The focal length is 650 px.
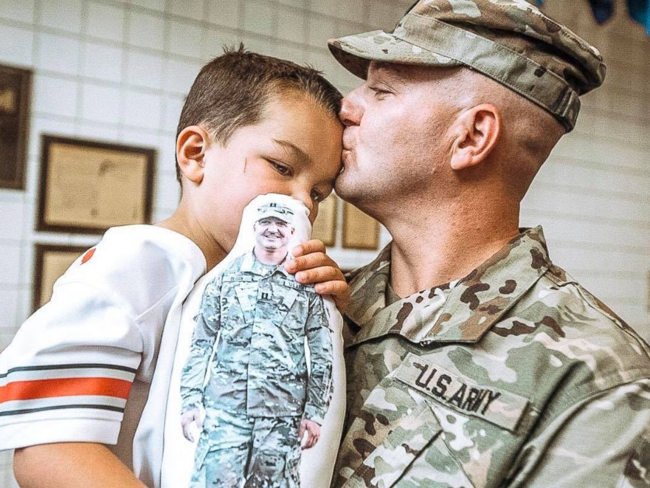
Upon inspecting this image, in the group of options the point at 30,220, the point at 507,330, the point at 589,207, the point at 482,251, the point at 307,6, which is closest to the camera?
the point at 507,330

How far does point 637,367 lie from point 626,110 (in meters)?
3.24

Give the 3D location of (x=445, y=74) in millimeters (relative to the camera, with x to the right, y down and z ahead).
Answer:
(222, -310, 1187)

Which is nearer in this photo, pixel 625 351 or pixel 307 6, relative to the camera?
pixel 625 351

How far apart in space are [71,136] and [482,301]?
1.75 meters

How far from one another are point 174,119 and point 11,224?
2.29ft

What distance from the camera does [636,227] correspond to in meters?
3.82

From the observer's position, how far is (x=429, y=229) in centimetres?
123

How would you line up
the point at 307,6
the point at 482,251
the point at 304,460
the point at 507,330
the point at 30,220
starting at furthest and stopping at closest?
1. the point at 307,6
2. the point at 30,220
3. the point at 482,251
4. the point at 507,330
5. the point at 304,460

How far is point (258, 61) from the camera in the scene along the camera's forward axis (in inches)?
44.6

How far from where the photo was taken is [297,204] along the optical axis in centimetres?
94

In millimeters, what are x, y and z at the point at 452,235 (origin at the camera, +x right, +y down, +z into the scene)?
(240, -15, 1218)

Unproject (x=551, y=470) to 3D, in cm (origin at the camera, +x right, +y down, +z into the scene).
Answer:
(31, 31, 89)

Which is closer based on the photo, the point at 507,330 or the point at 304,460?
the point at 304,460

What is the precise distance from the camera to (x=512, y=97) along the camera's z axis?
1.17m

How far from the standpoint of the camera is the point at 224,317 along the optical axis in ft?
2.75

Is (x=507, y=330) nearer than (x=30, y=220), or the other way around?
(x=507, y=330)

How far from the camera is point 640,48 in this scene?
3.81 m

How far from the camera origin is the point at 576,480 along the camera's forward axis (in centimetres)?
87

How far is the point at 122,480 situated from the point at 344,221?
7.04 feet

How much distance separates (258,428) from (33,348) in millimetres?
297

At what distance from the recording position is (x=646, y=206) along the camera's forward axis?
3.85 metres

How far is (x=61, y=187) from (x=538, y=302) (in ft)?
5.89
